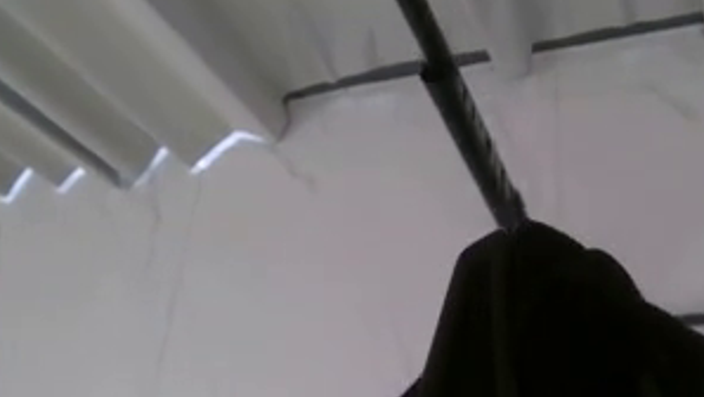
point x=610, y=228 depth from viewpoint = 1.31 meters
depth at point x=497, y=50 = 1.51 meters
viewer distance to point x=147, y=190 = 1.81 meters
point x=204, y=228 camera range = 1.69 meters
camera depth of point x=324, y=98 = 1.74 meters
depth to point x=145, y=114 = 1.68 meters
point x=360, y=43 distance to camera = 1.66 meters
